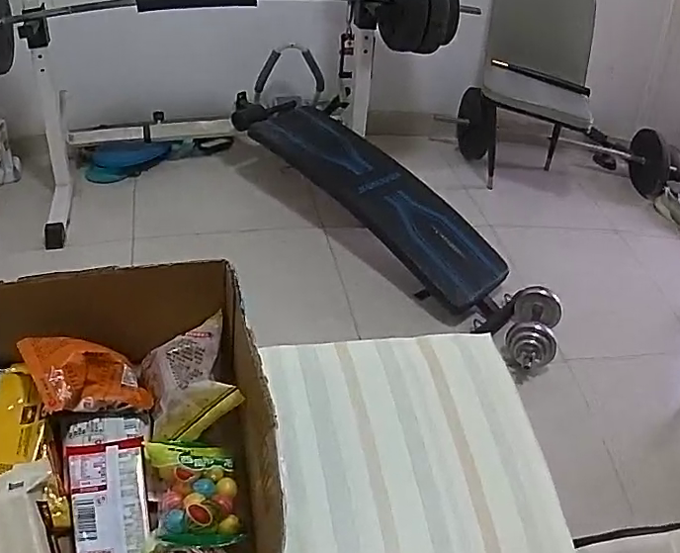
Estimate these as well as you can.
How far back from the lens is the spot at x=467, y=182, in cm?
218.8 cm
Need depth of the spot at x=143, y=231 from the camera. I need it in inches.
70.2 in
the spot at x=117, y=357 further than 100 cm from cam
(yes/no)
no
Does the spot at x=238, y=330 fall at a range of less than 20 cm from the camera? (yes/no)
no
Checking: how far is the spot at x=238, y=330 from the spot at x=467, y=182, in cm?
187.0 cm
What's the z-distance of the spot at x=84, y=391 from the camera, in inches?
16.7 in
